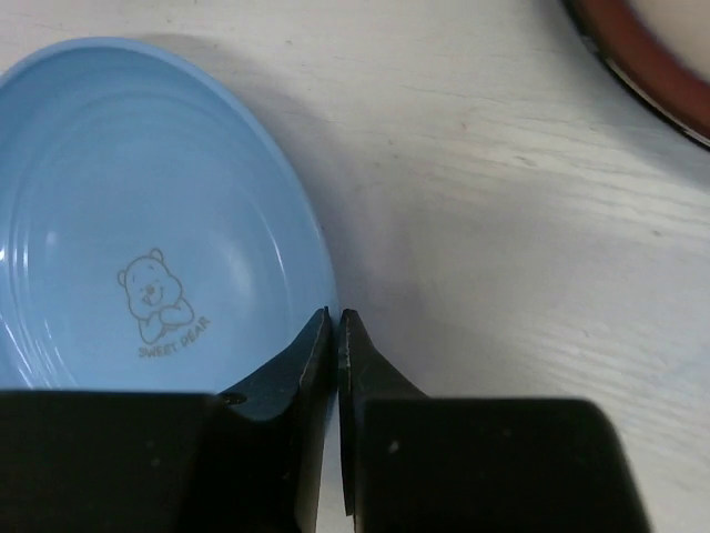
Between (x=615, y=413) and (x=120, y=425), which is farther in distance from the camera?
(x=615, y=413)

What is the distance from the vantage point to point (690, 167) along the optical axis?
12.5 cm

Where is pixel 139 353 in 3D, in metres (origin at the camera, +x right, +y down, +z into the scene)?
(-0.099, 0.037, 0.197)

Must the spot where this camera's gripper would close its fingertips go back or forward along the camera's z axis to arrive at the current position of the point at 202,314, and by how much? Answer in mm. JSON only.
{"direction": "forward", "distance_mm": 33}

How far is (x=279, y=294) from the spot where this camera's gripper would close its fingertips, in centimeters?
3.0

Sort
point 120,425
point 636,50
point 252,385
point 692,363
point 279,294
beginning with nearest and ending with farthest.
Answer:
1. point 120,425
2. point 252,385
3. point 636,50
4. point 692,363
5. point 279,294

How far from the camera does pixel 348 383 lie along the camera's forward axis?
0.08 metres

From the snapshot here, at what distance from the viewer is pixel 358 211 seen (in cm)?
16.0

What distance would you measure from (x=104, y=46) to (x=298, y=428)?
0.16 metres

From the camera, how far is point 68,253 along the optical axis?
8.10 inches

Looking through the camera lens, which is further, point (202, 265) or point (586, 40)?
point (202, 265)

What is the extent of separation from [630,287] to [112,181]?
20.5cm

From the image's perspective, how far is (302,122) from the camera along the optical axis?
0.16 metres

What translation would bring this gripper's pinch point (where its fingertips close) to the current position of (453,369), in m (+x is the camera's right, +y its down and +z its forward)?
(0.041, 0.018, 0.006)

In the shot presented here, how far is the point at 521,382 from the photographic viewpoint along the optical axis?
0.485 ft

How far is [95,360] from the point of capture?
206 millimetres

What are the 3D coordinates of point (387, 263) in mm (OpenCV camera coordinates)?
(12, -3, 158)

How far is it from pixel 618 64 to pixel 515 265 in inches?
2.48

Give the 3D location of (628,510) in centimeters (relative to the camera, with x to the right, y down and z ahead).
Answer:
(1.9, 1.7, 3.0)

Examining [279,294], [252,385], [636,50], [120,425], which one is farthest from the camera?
[279,294]

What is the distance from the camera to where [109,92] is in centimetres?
16.9

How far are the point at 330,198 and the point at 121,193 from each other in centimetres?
9.7

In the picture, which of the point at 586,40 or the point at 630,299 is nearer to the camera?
the point at 586,40

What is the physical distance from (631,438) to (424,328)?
7.5cm

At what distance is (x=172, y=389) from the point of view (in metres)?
0.19

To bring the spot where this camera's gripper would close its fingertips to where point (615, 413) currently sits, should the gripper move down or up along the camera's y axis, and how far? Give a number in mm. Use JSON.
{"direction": "down", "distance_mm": 29}

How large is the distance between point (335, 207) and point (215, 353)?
8.0 centimetres
